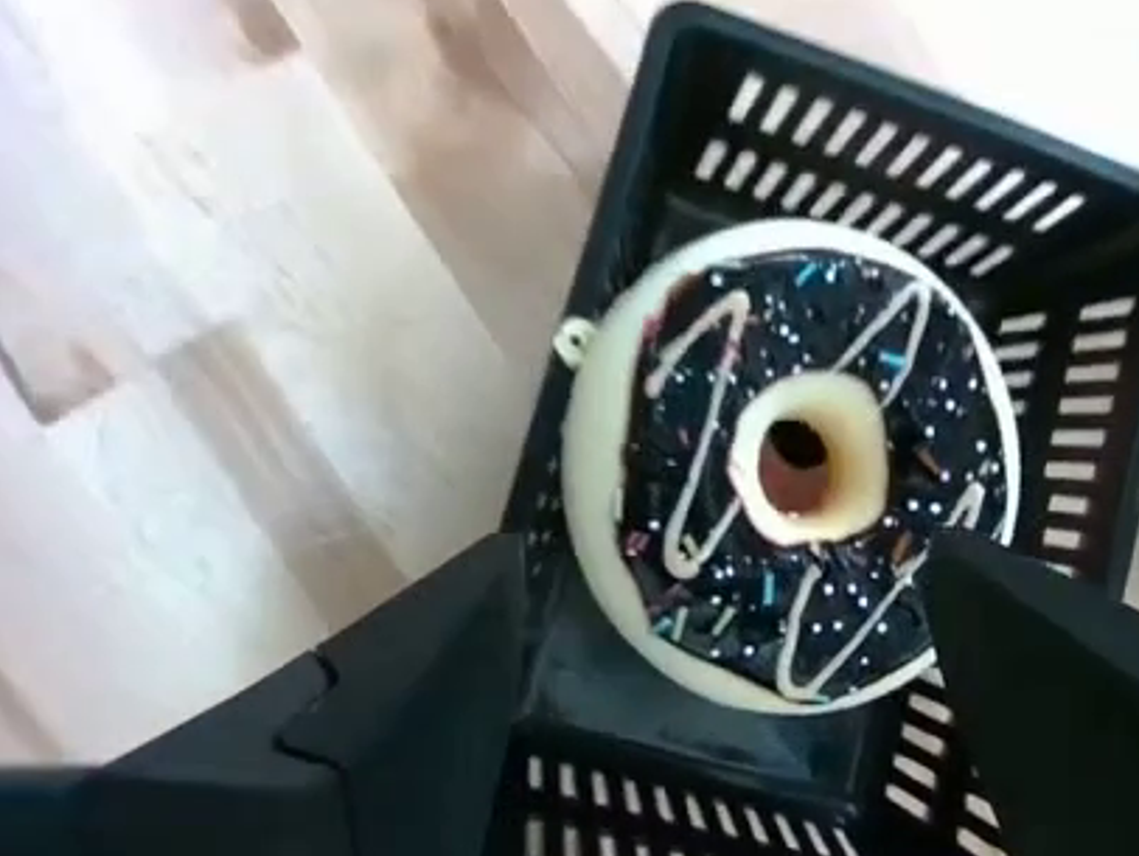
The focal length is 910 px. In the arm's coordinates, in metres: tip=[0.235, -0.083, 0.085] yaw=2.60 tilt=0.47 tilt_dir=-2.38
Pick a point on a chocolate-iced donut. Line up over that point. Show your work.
Chocolate-iced donut: at (792, 461)
Going straight down, the gripper lands at: (702, 562)
Gap right in the image ≈ 0.019 m
Gap up in the image ≈ 0.016 m
Image right, in the arm's axes = (cos(yaw), sin(yaw)) = (cos(2.60), sin(2.60)) = (-0.857, 0.516)
Image up, in the arm's axes = (-sin(yaw), cos(yaw)) = (-0.516, -0.857)
Move = gap right × image right + gap up × image up = 0.019 × (-0.857, 0.516) + 0.016 × (-0.516, -0.857) = (-0.025, -0.004) m
Goal = tip + move = (0.235, -0.083) + (-0.025, -0.004) = (0.210, -0.087) m
Length of the move = √((-0.025)² + (-0.004)²) = 0.025 m
Lined up before the move (within 0.02 m)? 0.025 ≥ 0.02, so no
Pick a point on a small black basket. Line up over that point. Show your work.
Small black basket: at (1087, 239)
Going straight down, the gripper lands at: (702, 562)
Gap right in the image ≈ 0.088 m
Gap up in the image ≈ 0.065 m
Image right, in the arm's axes = (cos(yaw), sin(yaw)) = (cos(2.60), sin(2.60)) = (-0.857, 0.516)
Image up, in the arm's axes = (-sin(yaw), cos(yaw)) = (-0.516, -0.857)
Move = gap right × image right + gap up × image up = 0.088 × (-0.857, 0.516) + 0.065 × (-0.516, -0.857) = (-0.109, -0.010) m
Goal = tip + move = (0.235, -0.083) + (-0.109, -0.010) = (0.126, -0.093) m
Length of the move = √((-0.109)² + (-0.010)²) = 0.109 m
Lined up before the move (within 0.02 m)? 0.109 ≥ 0.02, so no
